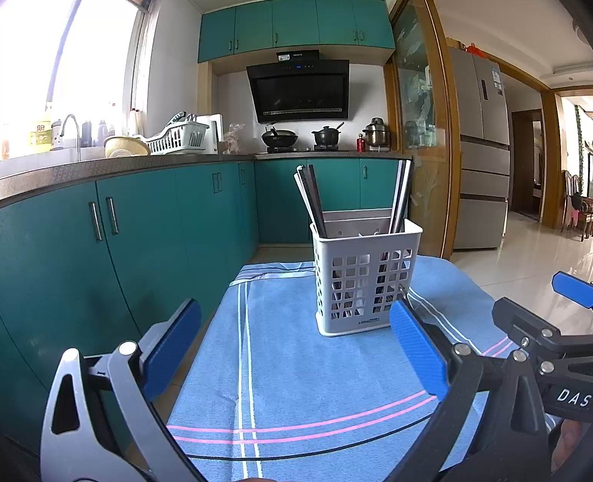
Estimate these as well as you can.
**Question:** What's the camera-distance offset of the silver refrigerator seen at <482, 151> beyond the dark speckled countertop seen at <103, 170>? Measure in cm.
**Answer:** 97.6 centimeters

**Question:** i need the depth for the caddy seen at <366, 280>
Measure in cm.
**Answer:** 29.3 centimeters

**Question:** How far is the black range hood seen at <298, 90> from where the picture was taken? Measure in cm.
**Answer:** 178.5 centimeters

